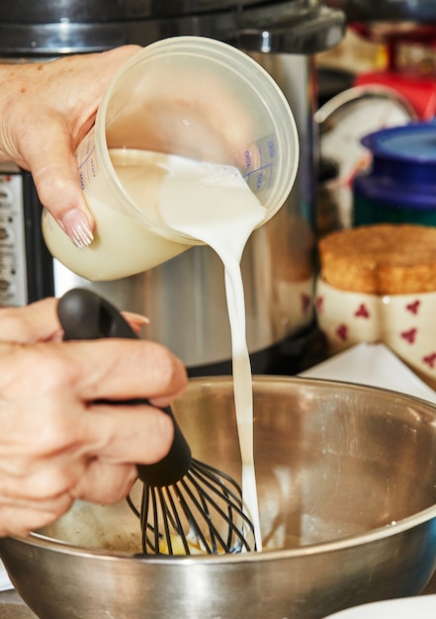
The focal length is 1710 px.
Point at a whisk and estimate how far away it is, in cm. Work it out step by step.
Position in the image: (178, 477)
Endpoints: (73, 289), (216, 552)
Size in pixels = √((216 - 73)² + (552 - 289)²) = 299 px
True size ≈ 16.3 cm
Distance from the camera = focal length × true size / size in pixels = 1710 × 16.3 / 299 = 93.2 cm
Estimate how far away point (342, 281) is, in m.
1.27
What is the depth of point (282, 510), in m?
1.01
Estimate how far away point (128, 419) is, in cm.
78.1
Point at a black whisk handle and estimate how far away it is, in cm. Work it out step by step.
Position in the image: (111, 323)
Endpoints: (75, 288), (178, 480)
Size in pixels = √((178 - 75)² + (480 - 288)²) = 218 px
True size ≈ 10.4 cm
Distance from the camera = focal length × true size / size in pixels = 1710 × 10.4 / 218 = 81.6 cm
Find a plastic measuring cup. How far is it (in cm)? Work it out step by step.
Position in the image: (169, 130)
Endpoints: (60, 260), (258, 64)
Size in pixels = √((258 - 60)² + (260 - 64)²) = 279 px
True size ≈ 15.6 cm
Distance from the camera = focal length × true size / size in pixels = 1710 × 15.6 / 279 = 95.6 cm
